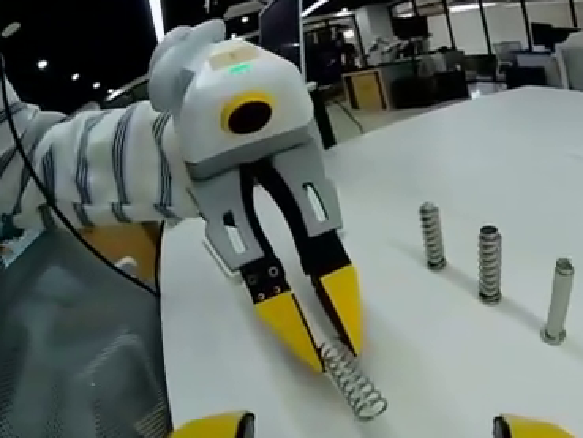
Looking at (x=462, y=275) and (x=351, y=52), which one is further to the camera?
(x=351, y=52)

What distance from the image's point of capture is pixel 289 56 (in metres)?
0.673

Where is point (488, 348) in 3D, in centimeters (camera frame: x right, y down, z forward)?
(11.9, 7.8, 16.8)

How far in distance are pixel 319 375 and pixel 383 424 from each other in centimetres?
6.0

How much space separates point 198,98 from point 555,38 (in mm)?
5278

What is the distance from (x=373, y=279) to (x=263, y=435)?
157 millimetres

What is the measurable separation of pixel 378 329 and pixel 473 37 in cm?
599.0

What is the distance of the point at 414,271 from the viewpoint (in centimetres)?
26.1

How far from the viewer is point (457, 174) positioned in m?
0.402

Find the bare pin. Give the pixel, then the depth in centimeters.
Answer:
[560, 299], 13.6 centimeters

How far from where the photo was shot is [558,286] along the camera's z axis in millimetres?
134

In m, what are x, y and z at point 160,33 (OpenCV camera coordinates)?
(-2.342, -3.127, 4.727)

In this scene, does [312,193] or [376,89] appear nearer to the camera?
[312,193]

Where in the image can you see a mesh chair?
(56,392)

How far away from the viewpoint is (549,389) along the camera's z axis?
0.406ft

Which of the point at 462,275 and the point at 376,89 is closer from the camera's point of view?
the point at 462,275

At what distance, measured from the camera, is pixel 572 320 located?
0.501ft

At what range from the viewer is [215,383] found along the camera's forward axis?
23.2cm

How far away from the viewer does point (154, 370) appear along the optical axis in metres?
0.294
